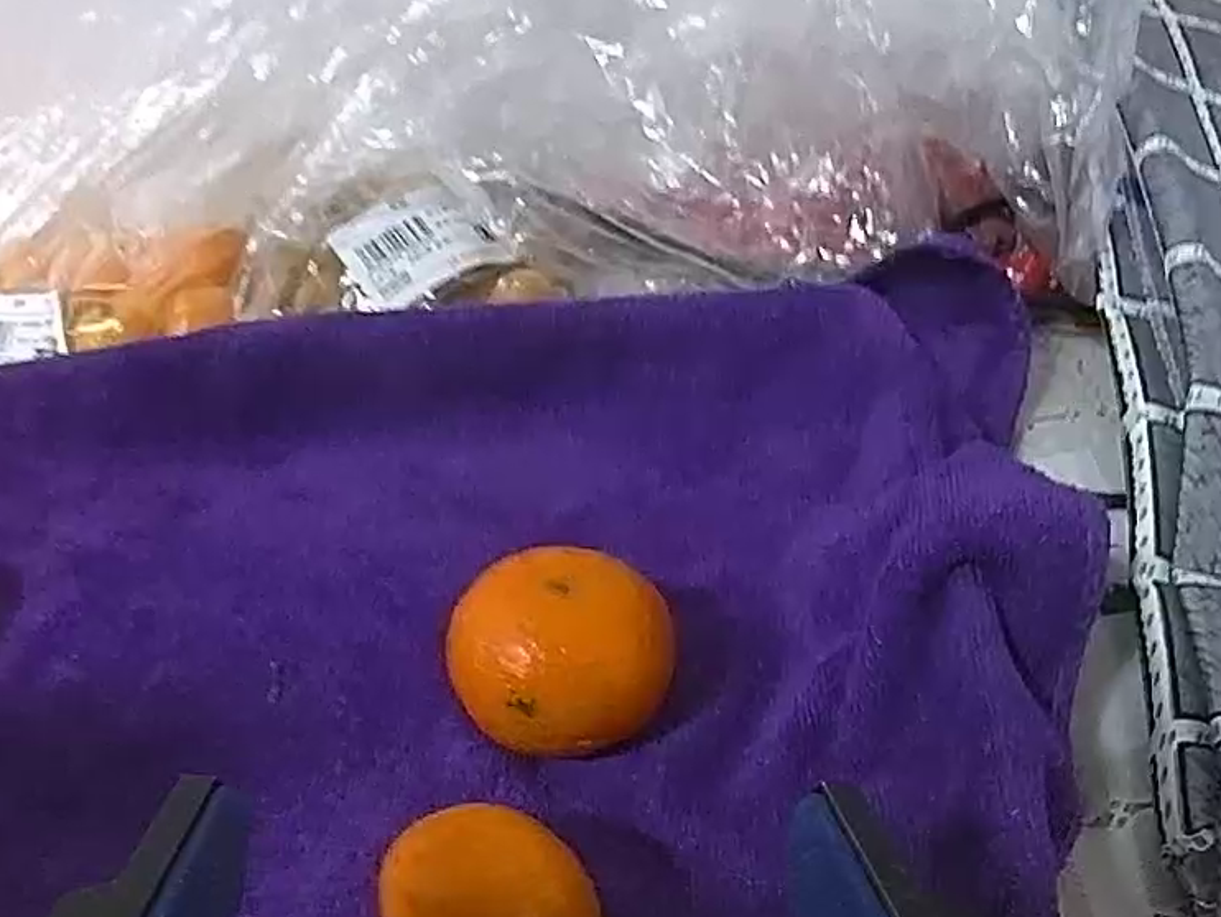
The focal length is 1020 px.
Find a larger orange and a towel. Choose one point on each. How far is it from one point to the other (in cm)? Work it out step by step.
Larger orange: at (563, 670), depth ≈ 17.5 cm
Towel: at (250, 484), depth ≈ 27.6 cm
Difference in the image plane ≈ 9.0 cm
Depth difference = 27.6 - 17.5 = 10.1 cm
Distance = sqrt(difference in the image plane^2 + depth difference^2) = sqrt(9.0^2 + 10.1^2) = 13.5 cm
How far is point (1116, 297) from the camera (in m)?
0.23
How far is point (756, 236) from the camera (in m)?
0.28
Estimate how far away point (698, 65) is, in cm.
28.7
